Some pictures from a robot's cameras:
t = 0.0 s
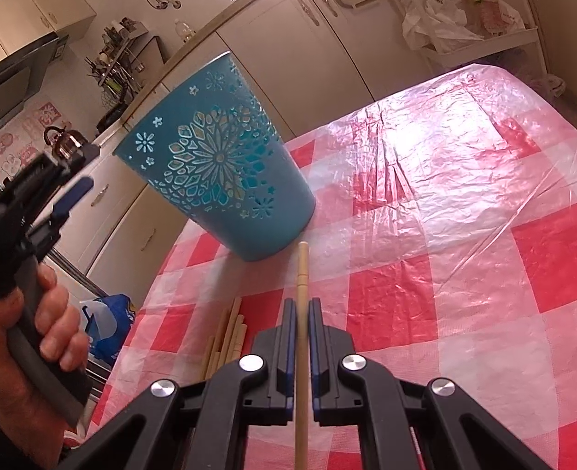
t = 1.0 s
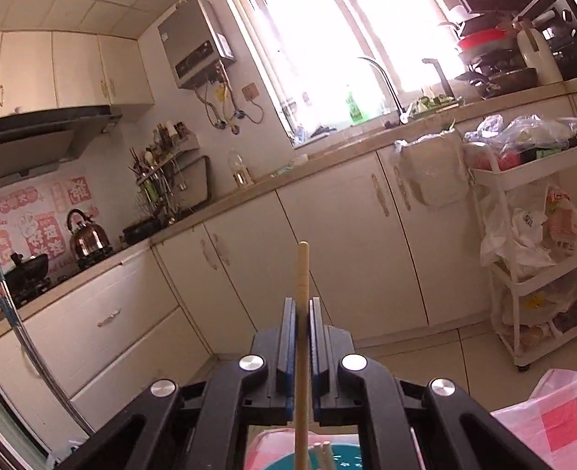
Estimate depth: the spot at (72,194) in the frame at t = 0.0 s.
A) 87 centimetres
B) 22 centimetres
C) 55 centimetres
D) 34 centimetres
B
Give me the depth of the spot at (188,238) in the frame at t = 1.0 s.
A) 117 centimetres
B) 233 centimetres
A
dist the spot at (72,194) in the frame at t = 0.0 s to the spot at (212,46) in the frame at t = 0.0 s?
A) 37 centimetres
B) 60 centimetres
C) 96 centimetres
C
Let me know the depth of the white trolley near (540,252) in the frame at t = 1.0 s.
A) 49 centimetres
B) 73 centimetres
A
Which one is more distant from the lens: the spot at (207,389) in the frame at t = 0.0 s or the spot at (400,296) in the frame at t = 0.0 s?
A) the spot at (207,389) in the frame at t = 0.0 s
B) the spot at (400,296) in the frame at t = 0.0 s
B
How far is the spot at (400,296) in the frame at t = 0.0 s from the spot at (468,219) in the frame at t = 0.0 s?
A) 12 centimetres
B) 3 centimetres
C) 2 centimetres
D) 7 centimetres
D
